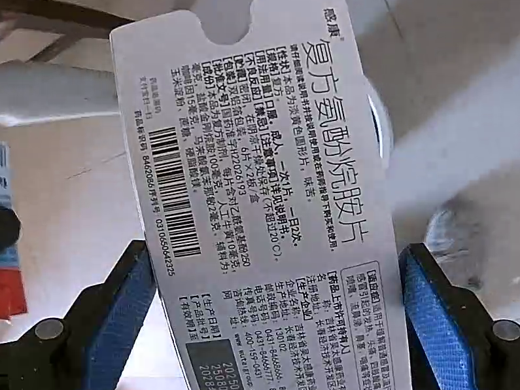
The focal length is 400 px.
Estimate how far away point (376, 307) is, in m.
0.104
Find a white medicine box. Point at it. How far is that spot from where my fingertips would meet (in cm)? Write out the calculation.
Where the fingertips would meet: pixel (279, 253), depth ≈ 12.9 cm
White medicine box: pixel (264, 214), depth ≈ 10.5 cm
Forward = object depth - fingertip depth = 10.5 - 12.9 = -2.4 cm
Right of the fingertips ≈ -0.4 cm
Down from the fingertips ≈ -1.8 cm
Total distance = sqrt(forward^2 + right^2 + down^2) = sqrt((-2.4)^2 + (-0.4)^2 + (-1.8)^2) = 3.0 cm
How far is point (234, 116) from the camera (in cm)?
10.7
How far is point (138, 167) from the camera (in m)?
0.105
